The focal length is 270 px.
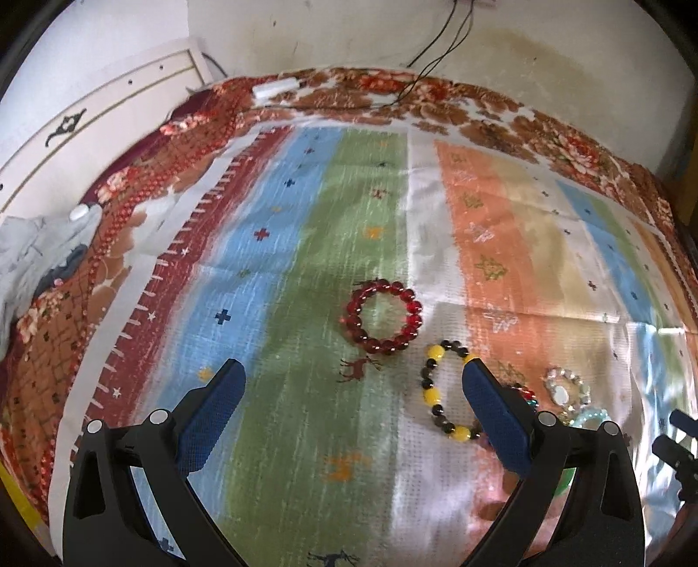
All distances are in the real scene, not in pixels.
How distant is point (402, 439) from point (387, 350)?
0.249 feet

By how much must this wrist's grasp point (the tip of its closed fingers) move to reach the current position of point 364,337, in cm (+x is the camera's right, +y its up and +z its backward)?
(1.0, -0.8, -9.6)

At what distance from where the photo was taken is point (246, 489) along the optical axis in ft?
0.466

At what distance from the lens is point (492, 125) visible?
0.575m

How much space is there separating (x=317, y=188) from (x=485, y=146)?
0.437m

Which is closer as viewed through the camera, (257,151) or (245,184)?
(245,184)

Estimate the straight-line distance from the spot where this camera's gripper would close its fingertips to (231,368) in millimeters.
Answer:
59

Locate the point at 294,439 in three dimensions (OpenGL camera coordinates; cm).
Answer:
(-4.4, -11.1, -17.2)

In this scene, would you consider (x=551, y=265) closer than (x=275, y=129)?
Yes

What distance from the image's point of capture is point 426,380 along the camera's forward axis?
20.1cm

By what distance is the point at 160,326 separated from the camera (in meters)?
0.219

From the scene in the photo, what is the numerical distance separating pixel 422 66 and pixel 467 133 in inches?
13.66

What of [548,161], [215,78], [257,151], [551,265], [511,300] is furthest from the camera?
[215,78]

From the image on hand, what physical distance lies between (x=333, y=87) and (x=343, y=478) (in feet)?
2.850

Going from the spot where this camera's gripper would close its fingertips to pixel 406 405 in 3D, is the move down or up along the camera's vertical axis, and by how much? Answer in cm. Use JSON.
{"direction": "down", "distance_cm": 5.8}

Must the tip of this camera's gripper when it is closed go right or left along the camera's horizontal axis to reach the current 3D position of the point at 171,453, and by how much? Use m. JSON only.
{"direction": "left", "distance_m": 0.050}

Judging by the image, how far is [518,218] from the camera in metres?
0.351

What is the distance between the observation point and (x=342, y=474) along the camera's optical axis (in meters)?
0.158

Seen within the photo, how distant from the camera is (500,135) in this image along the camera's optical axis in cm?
55.6

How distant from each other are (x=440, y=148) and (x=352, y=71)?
1.633 feet

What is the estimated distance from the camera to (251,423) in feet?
0.577

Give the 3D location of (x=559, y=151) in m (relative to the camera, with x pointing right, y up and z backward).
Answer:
(0.630, 0.416, -0.557)

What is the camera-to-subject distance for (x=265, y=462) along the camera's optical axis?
0.518 ft

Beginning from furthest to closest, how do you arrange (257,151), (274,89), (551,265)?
(274,89) > (257,151) > (551,265)

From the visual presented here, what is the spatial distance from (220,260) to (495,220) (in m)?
0.367

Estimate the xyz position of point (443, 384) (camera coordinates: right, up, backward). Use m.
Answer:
(0.075, -0.080, -0.206)
